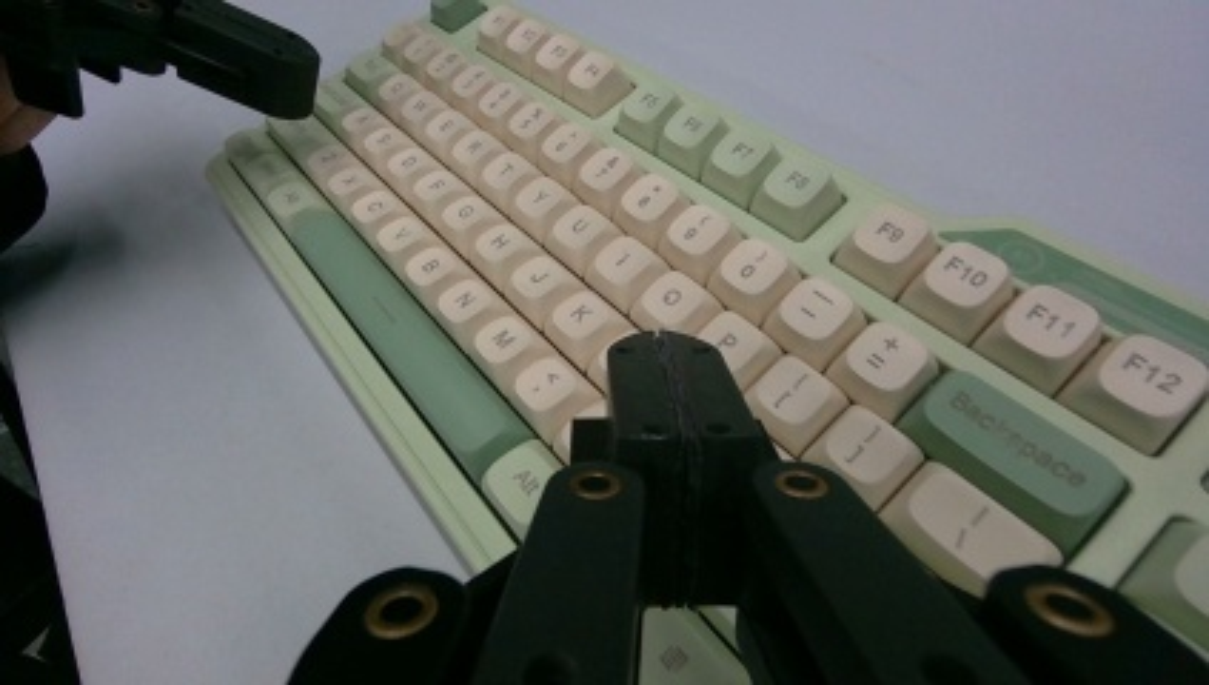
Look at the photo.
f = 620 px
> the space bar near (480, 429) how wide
1.6 centimeters or so.
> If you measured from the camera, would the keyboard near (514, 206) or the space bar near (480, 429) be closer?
The space bar is the nearer one.
